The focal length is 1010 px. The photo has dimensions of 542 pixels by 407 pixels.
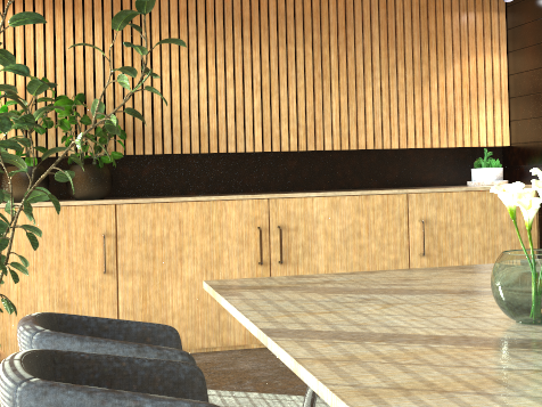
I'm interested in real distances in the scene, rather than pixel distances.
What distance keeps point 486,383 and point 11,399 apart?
1274 mm

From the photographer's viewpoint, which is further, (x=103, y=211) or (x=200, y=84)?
(x=200, y=84)

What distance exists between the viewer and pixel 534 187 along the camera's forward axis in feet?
11.0

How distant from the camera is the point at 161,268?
8.35 m

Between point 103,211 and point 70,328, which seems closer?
point 70,328

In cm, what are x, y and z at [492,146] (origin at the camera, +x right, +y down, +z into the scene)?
(216, -55, 969)

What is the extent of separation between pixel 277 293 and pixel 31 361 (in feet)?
4.96

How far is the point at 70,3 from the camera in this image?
8.76 m

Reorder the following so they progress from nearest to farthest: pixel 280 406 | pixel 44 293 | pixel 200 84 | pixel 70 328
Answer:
pixel 70 328, pixel 280 406, pixel 44 293, pixel 200 84

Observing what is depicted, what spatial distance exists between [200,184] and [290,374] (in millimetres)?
2427

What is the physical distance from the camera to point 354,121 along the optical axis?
9.23 metres

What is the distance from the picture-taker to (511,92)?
30.9ft

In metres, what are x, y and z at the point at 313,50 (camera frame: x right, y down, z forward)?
(0.39, -1.39, 9.17)

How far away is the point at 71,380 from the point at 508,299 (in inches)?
56.8

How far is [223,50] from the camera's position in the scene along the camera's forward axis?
8998 millimetres

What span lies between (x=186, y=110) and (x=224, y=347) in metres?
2.08

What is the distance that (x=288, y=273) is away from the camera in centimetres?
854

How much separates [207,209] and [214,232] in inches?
7.7

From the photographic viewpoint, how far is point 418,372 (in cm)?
267

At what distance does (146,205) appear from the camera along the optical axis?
8.32m

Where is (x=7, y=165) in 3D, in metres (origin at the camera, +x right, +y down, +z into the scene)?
(-2.23, -0.33, 8.91)

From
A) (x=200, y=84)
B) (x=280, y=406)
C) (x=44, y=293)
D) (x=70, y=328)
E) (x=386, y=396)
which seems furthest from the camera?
(x=200, y=84)

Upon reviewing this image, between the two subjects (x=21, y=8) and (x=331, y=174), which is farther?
(x=331, y=174)
